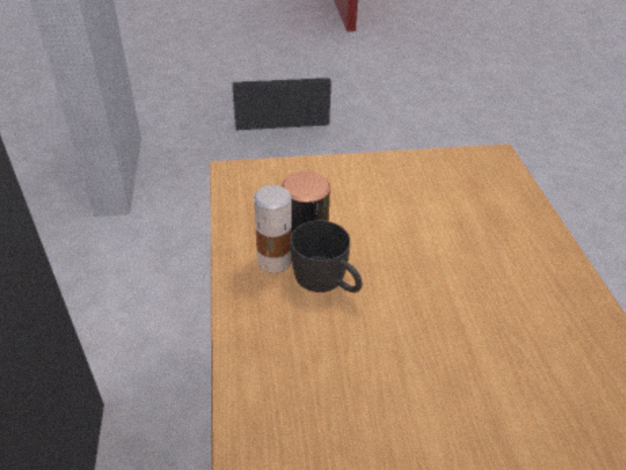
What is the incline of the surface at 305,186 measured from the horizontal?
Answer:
roughly 0 degrees
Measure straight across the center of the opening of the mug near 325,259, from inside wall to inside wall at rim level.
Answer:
roughly 8 cm
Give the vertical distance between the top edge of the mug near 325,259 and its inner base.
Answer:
roughly 7 cm
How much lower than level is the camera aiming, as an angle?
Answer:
roughly 42 degrees
